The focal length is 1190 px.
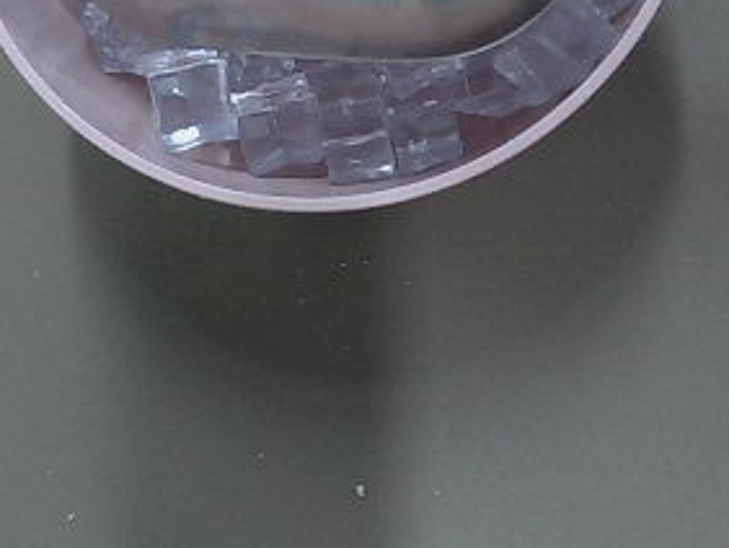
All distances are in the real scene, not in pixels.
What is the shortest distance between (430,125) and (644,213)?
0.084 meters

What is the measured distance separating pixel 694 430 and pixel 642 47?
125 mm

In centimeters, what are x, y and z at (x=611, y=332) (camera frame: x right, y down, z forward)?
(8.0, 1.9, 38.3)

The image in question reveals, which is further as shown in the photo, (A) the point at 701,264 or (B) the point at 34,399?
(B) the point at 34,399

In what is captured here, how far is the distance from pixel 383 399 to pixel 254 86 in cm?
11.2

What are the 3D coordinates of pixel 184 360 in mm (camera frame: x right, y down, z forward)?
(-60, 29, 402)

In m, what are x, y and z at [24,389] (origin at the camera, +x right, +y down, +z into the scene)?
(-0.115, 0.039, 0.409)

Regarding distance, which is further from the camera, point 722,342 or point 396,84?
point 722,342

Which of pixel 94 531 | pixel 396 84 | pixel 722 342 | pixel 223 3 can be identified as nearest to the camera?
pixel 223 3

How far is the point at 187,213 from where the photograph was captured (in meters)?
0.406

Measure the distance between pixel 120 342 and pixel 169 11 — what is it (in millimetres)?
123

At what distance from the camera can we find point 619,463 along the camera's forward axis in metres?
0.380

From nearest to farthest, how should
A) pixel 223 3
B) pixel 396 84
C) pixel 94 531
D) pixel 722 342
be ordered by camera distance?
1. pixel 223 3
2. pixel 396 84
3. pixel 722 342
4. pixel 94 531

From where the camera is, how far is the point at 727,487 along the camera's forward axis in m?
0.374

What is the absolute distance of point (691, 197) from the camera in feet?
1.255

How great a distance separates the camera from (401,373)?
1.285 feet

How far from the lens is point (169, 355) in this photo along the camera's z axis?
40.3 centimetres

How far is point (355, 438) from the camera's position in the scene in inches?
15.44

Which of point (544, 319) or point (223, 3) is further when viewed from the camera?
point (544, 319)

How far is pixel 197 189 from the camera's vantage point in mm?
310

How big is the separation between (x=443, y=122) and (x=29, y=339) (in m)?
0.164

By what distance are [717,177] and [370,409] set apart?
0.136 meters

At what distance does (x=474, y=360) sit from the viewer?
389 mm
